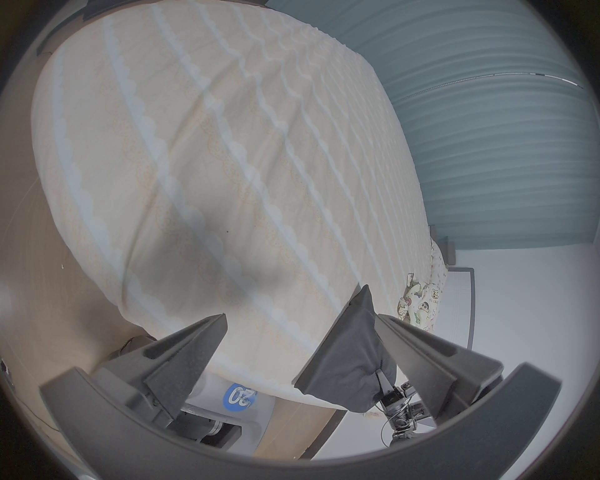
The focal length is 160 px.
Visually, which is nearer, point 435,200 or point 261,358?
point 261,358

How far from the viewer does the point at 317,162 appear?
220 millimetres

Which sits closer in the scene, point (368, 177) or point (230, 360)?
point (230, 360)

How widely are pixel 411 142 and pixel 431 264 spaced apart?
1.036m

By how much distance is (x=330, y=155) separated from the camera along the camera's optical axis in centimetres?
24.4

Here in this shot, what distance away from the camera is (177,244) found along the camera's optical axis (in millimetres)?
108

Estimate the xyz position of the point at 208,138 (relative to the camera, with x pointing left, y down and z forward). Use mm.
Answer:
(82, -92, 120)

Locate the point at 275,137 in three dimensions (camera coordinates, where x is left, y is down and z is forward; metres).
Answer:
(0.027, -0.120, 0.170)

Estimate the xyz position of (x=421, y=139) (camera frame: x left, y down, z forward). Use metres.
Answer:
(-1.017, -0.833, 1.009)

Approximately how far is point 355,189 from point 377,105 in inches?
21.22

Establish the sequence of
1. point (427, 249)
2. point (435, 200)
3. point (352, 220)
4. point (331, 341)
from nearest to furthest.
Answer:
point (331, 341) < point (352, 220) < point (427, 249) < point (435, 200)

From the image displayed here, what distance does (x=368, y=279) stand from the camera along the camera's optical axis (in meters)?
0.318

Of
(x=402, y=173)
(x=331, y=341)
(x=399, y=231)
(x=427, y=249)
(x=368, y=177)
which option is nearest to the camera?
(x=331, y=341)

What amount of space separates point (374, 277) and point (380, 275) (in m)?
0.040

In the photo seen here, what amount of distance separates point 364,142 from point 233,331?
445 millimetres

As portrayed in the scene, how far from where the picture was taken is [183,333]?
0.062 meters

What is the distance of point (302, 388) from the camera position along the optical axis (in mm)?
172

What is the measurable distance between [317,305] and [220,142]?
22.2 centimetres

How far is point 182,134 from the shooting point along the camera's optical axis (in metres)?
0.104

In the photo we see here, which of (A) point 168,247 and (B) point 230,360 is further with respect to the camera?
(B) point 230,360

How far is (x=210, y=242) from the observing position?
0.413 ft

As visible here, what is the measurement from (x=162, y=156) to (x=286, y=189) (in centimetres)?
12.8

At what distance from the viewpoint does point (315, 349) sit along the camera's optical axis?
0.684 ft
